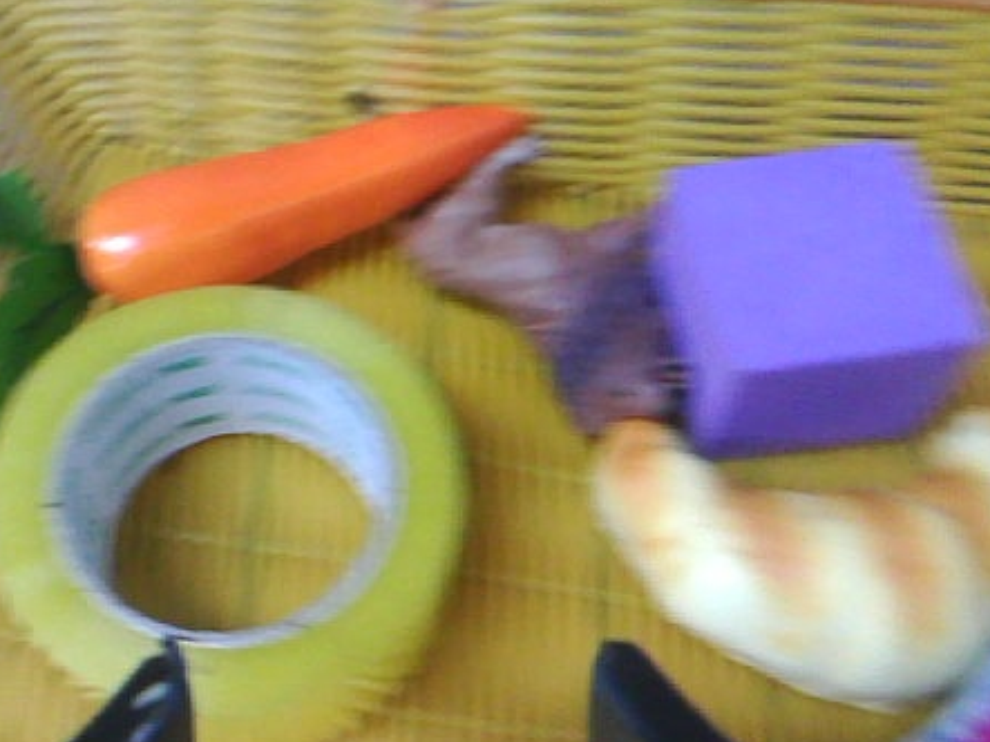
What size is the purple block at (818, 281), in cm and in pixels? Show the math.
Real size ~ 7.8 cm
Edge pixels: (799, 152), (842, 444)
Size in pixels = sqrt((842 - 799)**2 + (444 - 152)**2) = 295 px
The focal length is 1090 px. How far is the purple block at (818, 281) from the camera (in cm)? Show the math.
Distance = focal length * real size / size in pixels = 1090 * 7.8 / 295 = 28.8 cm
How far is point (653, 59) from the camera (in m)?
0.334
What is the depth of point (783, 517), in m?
0.268
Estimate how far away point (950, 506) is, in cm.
26.6
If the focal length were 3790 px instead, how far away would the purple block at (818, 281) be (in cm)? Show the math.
Distance = focal length * real size / size in pixels = 3790 * 7.8 / 295 = 100.2 cm
